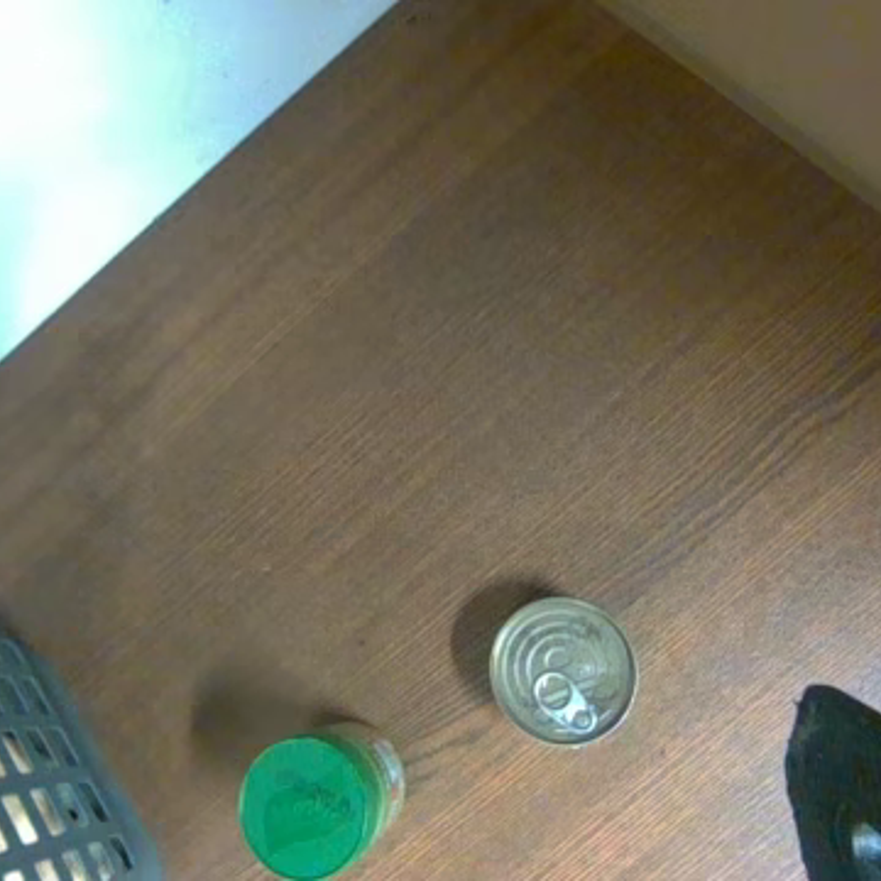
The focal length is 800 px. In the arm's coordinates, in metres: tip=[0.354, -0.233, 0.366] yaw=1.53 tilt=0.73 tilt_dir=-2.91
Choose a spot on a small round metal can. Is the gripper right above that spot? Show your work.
Small round metal can: at (564, 661)
Going straight down, the gripper lands at: (537, 672)
Error right in the picture ~ 0.015 m
Error up in the picture ~ 0.006 m
Picture right, in the arm's axes = (cos(yaw), sin(yaw)) = (cos(1.53), sin(1.53)) = (0.041, 0.999)
Picture up, in the arm's axes = (-sin(yaw), cos(yaw)) = (-0.999, 0.041)
Move = error right * picture right + error up * picture up = 0.015 * (0.041, 0.999) + 0.006 * (-0.999, 0.041) = (-0.005, 0.015) m
Goal = tip + move = (0.354, -0.233) + (-0.005, 0.015) = (0.349, -0.218) m
Distance to move = sqrt((-0.005)**2 + 0.015**2) = 0.016 m
Lined up (within 0.02 m)? 0.016 < 0.02, so yes
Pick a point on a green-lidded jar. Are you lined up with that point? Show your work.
Green-lidded jar: at (324, 791)
Going straight down, the gripper lands at: (537, 672)
Error right in the picture ~ -0.099 m
Error up in the picture ~ -0.055 m
Picture right, in the arm's axes = (cos(yaw), sin(yaw)) = (cos(1.53), sin(1.53)) = (0.041, 0.999)
Picture up, in the arm's axes = (-sin(yaw), cos(yaw)) = (-0.999, 0.041)
Move = error right * picture right + error up * picture up = -0.099 * (0.041, 0.999) + (-0.055) * (-0.999, 0.041) = (0.051, -0.101) m
Goal = tip + move = (0.354, -0.233) + (0.051, -0.101) = (0.405, -0.334) m
Distance to move = sqrt(0.051**2 + (-0.101)**2) = 0.113 m
Lined up (within 0.02 m)? 0.113 >= 0.02, so no
